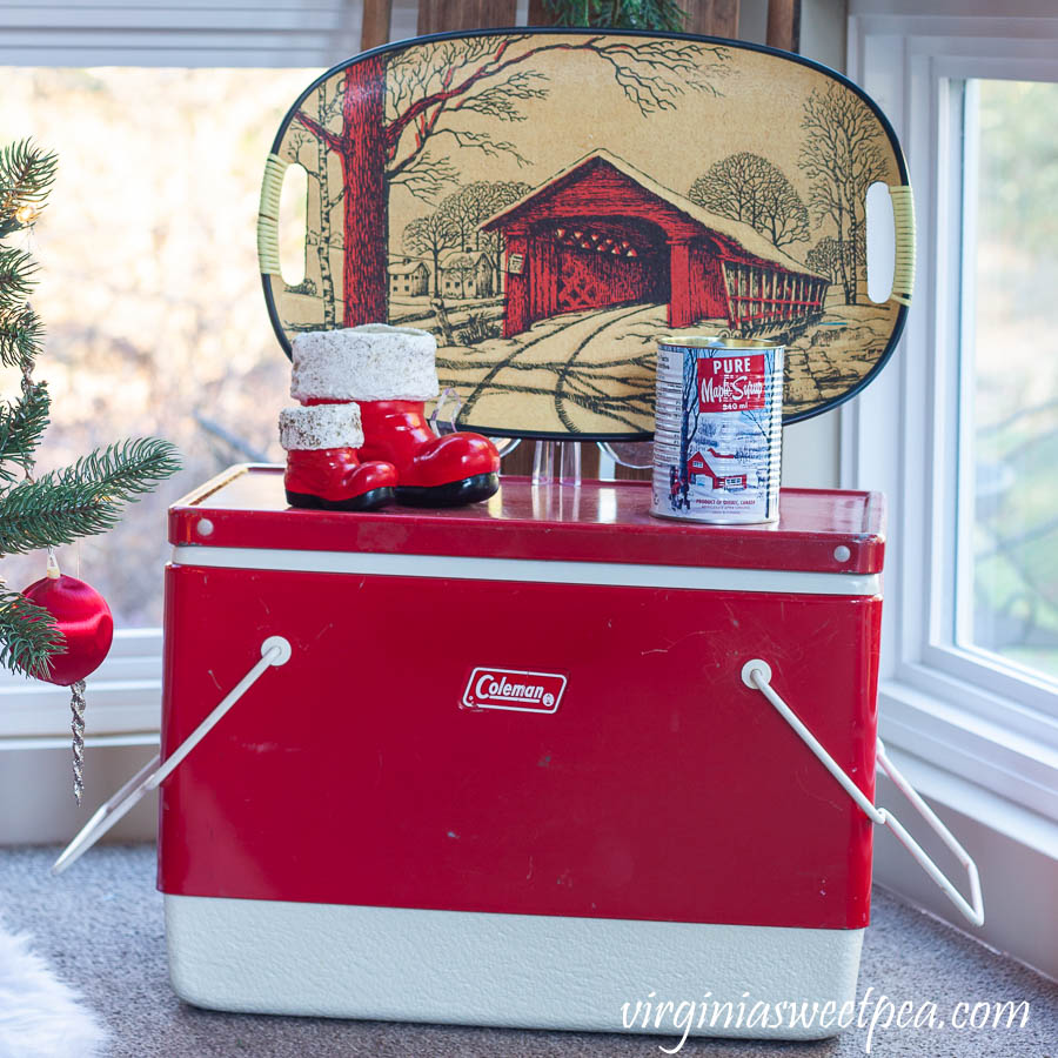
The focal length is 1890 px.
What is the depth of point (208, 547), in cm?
122.4
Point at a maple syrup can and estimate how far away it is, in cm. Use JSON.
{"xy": [717, 430], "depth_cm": 122.9}
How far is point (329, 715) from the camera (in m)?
1.230
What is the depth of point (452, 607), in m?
1.221
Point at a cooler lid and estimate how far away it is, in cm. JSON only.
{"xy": [540, 529], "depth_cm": 121.3}
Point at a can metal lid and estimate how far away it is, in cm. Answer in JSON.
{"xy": [716, 343], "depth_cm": 126.0}
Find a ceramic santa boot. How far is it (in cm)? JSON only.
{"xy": [400, 410], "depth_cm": 128.3}
